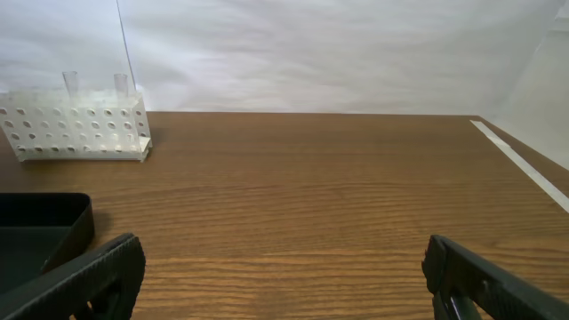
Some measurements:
[request] camera-to-rack at x=79, y=131 minus camera-to-spot at x=455, y=253? Round it.
[reply] 13 inches.
[request] Estimate how far from the lens the spot at x=171, y=122 is. Round it.
[reply] 22 inches.
[request] How far is the rack at x=79, y=131 to the pale strip at x=521, y=164? Round it.
[reply] 28 inches.
[request] Give an estimate of the distance between the spot at x=172, y=277 and the spot at x=177, y=303. Round it.
[reply] 1 inch.
[request] How far into the scene is the pale strip at x=521, y=164, counting from the camera? Round it.
[reply] 20 inches.
[request] Find the depth of the spot at x=345, y=184. Round it.
[reply] 17 inches.
[request] The spot at x=177, y=303 is how far from the camera? Round it.
[reply] 10 inches.
